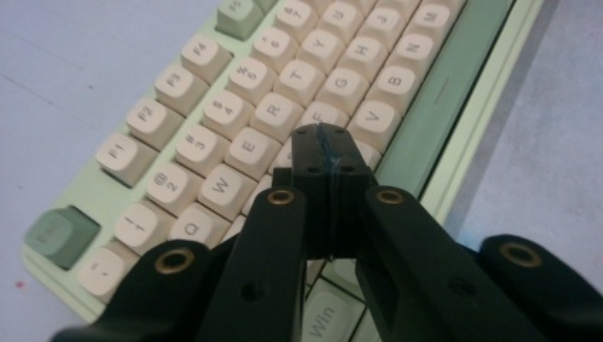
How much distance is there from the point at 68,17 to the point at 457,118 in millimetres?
280

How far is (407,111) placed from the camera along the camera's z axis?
0.125 m

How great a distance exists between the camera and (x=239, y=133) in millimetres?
125

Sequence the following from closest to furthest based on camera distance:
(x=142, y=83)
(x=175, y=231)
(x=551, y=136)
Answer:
1. (x=175, y=231)
2. (x=551, y=136)
3. (x=142, y=83)

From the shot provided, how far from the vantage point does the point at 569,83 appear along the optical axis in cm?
14.2

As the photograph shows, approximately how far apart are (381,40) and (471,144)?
0.058 m

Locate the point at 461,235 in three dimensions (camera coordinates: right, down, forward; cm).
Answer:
(6.5, 2.6, 12.5)

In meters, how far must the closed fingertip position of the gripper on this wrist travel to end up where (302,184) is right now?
0.027

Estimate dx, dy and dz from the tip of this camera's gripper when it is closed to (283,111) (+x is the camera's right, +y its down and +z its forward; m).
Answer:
(-0.012, -0.020, 0.019)

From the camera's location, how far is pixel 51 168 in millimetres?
177

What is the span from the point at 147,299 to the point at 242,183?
0.067m

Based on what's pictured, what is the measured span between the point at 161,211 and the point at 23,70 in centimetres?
19.5

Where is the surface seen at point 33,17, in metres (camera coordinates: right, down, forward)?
(-0.210, -0.120, 0.240)

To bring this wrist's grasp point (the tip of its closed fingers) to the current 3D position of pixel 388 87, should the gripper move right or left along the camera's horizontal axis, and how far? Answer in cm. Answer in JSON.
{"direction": "right", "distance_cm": 3.0}

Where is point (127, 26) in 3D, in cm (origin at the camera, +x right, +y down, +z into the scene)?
(-12.3, -10.2, 21.6)

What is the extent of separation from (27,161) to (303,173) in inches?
7.54

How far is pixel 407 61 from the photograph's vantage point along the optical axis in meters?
0.128

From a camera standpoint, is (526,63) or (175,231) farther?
(526,63)

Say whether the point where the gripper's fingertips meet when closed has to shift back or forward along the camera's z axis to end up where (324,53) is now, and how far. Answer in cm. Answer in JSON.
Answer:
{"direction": "forward", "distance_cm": 2.7}

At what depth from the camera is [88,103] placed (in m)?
0.193

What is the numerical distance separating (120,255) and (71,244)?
2.2 centimetres

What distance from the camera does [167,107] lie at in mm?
135

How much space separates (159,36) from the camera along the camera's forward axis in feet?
0.677

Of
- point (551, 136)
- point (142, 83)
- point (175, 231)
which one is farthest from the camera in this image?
point (142, 83)

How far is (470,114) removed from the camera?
122mm

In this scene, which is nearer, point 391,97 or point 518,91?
point 391,97

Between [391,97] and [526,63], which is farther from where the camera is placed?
[526,63]
